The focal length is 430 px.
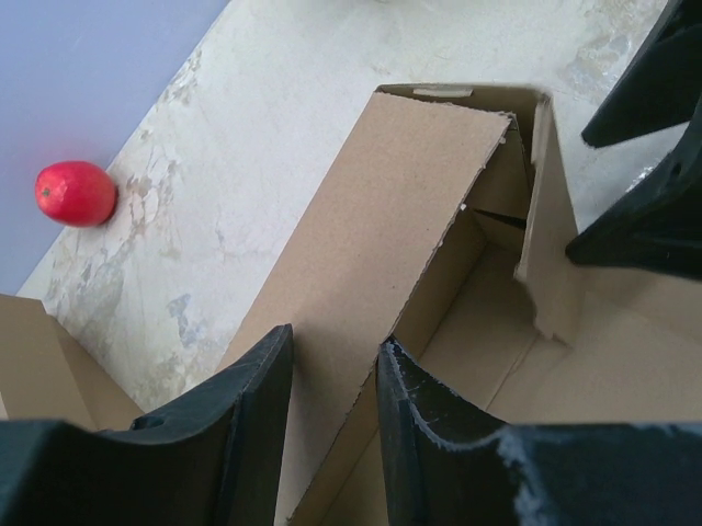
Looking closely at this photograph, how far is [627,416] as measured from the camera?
251mm

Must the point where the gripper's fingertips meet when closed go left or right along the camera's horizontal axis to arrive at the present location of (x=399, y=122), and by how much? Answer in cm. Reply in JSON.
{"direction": "right", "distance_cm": 2.3}

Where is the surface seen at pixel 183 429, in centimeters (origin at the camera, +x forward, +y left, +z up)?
(6.7, 2.8, -2.6)

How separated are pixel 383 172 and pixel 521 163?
0.052 meters

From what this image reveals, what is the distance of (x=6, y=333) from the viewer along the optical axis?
14.33 inches

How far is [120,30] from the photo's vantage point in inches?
18.34

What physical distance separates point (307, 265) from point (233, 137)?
34.9 centimetres

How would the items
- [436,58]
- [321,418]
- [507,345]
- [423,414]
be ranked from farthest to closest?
[436,58] > [507,345] > [321,418] > [423,414]

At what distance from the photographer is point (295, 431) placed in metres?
0.141

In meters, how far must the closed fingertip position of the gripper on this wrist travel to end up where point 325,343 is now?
0.006

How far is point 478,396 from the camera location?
0.289 meters

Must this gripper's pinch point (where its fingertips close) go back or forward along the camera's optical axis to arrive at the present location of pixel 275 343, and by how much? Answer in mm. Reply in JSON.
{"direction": "back", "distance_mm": 24}

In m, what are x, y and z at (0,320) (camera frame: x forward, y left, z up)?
(0.371, 0.314, -0.047)

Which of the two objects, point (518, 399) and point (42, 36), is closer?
point (518, 399)

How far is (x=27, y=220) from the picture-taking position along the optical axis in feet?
1.726

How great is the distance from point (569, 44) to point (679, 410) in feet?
0.865

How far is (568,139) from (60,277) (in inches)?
22.92

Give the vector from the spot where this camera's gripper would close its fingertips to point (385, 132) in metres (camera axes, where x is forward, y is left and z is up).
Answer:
(0.006, -0.018, 0.073)

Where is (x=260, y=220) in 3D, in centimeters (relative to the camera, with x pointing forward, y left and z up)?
(41.0, 9.4, 4.4)

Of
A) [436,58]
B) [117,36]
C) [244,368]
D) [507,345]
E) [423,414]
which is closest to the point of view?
[423,414]

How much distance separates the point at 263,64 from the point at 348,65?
0.362 feet

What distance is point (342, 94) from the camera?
40.4 centimetres

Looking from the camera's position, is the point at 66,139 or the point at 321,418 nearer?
the point at 321,418

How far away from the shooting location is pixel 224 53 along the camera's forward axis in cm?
49.7

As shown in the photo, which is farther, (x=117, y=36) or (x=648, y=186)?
(x=117, y=36)

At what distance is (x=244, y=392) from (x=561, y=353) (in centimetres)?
24.3

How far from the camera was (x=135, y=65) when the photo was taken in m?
0.496
